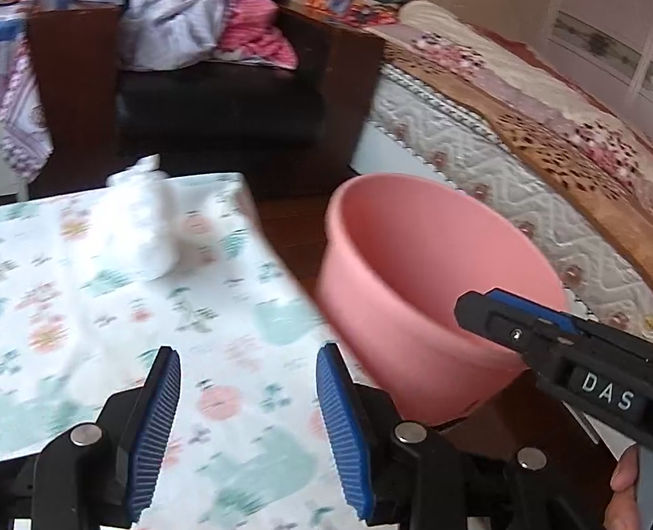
Looking at this photo, what's the depth of pixel x=103, y=218? ~230mm
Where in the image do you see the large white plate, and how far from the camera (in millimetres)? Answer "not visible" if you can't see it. not visible
What distance is the black armchair @ x=214, y=65 from the camera at? Answer "not visible" if you can't see it. ~963mm
Point to the bed. Answer "not visible" if you can't see it. x=558, y=133
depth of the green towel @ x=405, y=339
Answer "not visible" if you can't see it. not visible
Give a pixel on the crumpled white tissue, and its distance along the optical axis in millimetres. Answer "not visible" if you can't see it. x=141, y=227, 230mm
